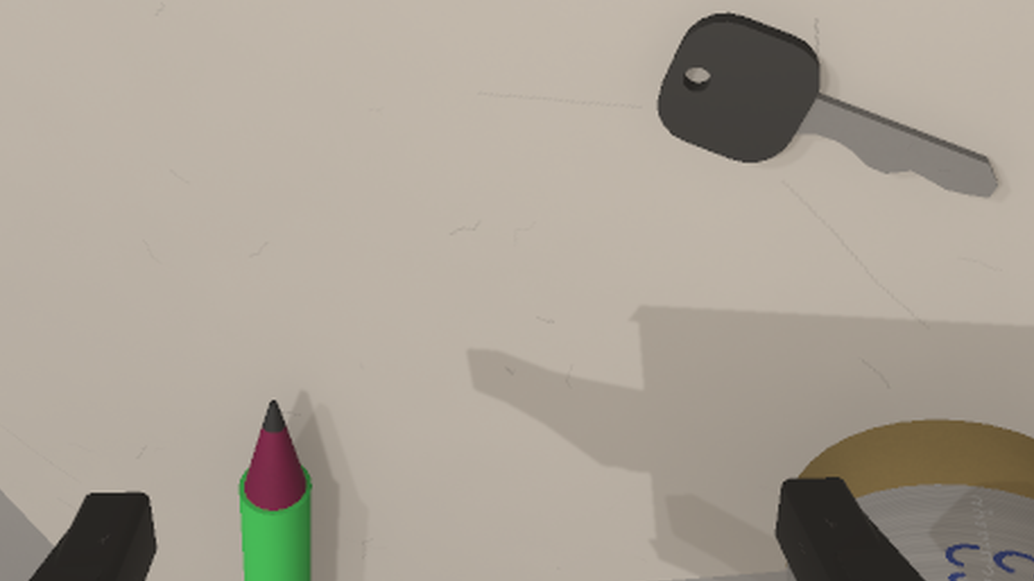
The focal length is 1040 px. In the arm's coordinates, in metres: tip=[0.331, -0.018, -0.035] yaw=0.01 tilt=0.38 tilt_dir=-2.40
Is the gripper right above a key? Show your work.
Key: pixel (788, 102)
Where the gripper would land: (554, 245)
Offset right in the picture ≈ 0.033 m
Offset up in the picture ≈ 0.035 m
Picture right, in the arm's axes = (cos(yaw), sin(yaw)) = (cos(0.01), sin(0.01)) = (1.000, 0.010)
Picture up, in the arm's axes = (-sin(yaw), cos(yaw)) = (-0.010, 1.000)
Move = offset right × picture right + offset up × picture up = 0.033 × (1.000, 0.010) + 0.035 × (-0.010, 1.000) = (0.033, 0.035) m
Goal = tip + move = (0.331, -0.018) + (0.033, 0.035) = (0.364, 0.017) m
Distance to move = √(0.033² + 0.035²) = 0.048 m
Lined up (within 0.02 m)? 0.048 ≥ 0.02, so no
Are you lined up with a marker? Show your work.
Marker: pixel (277, 543)
Where the gripper would land: (554, 245)
Offset right in the picture ≈ -0.056 m
Offset up in the picture ≈ -0.083 m
Picture right, in the arm's axes = (cos(yaw), sin(yaw)) = (cos(0.01), sin(0.01)) = (1.000, 0.010)
Picture up, in the arm's axes = (-sin(yaw), cos(yaw)) = (-0.010, 1.000)
Move = offset right × picture right + offset up × picture up = -0.056 × (1.000, 0.010) + (-0.083) × (-0.010, 1.000) = (-0.055, -0.084) m
Goal = tip + move = (0.331, -0.018) + (-0.055, -0.084) = (0.276, -0.102) m
Distance to move = √((-0.055)² + (-0.084)²) = 0.100 m
Lined up (within 0.02 m)? 0.100 ≥ 0.02, so no
